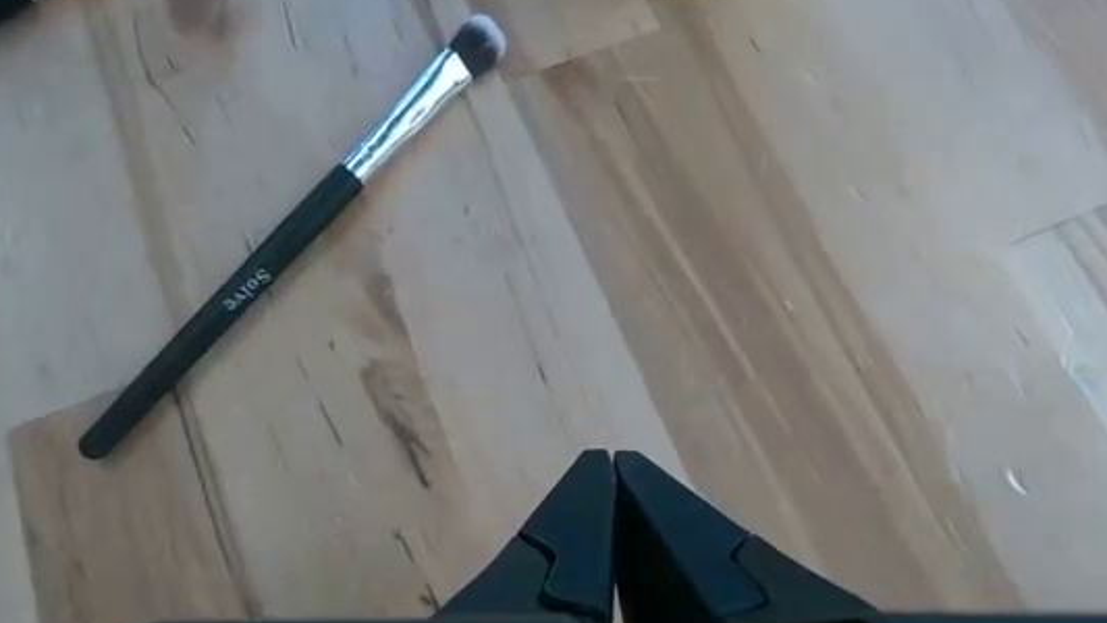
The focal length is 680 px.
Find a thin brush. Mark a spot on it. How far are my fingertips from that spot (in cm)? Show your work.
Where the fingertips would meet: at (620, 478), depth: about 10.9 cm
Thin brush: at (275, 256), depth: about 15.4 cm
Ahead = object depth - fingertip depth = 15.4 - 10.9 = 4.5 cm
Right of the fingertips: about -7.4 cm
Down from the fingertips: about -4.3 cm
Distance = sqrt(ahead^2 + right^2 + down^2) = sqrt(4.5^2 + (-7.4)^2 + (-4.3)^2) = 9.7 cm
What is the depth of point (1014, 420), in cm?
14.5
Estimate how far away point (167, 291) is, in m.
0.16
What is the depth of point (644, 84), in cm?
17.2
